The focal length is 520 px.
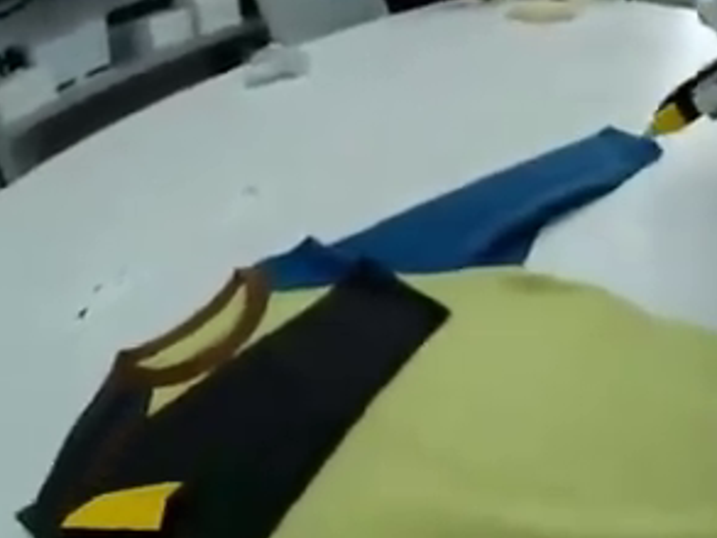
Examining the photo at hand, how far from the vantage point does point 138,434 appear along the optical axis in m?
0.298

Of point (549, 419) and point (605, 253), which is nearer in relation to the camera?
point (549, 419)

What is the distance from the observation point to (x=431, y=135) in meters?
0.602

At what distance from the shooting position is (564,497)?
218 mm

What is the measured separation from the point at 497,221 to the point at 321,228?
0.156 meters

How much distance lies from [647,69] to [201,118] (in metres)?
0.778

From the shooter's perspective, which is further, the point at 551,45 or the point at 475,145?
the point at 551,45

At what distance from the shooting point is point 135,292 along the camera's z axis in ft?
1.425

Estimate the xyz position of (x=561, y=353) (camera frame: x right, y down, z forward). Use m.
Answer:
(0.121, 0.052, 0.294)

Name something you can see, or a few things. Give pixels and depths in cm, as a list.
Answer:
- white table (412, 84): 79.7 cm
- brown collar (196, 336): 36.7 cm
- yellow-green sheet (537, 512): 21.6 cm
- blue sleeve (488, 206): 44.0 cm

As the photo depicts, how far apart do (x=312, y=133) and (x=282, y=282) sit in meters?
0.336

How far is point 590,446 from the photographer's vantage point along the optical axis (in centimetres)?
23.8

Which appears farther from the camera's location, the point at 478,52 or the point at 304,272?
the point at 478,52

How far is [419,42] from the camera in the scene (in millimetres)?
1067

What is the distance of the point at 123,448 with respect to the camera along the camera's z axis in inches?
11.38

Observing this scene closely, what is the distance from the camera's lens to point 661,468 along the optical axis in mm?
216

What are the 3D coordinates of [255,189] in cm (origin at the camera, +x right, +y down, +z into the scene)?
(-11.4, -8.5, 55.7)

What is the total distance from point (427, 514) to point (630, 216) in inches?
12.30
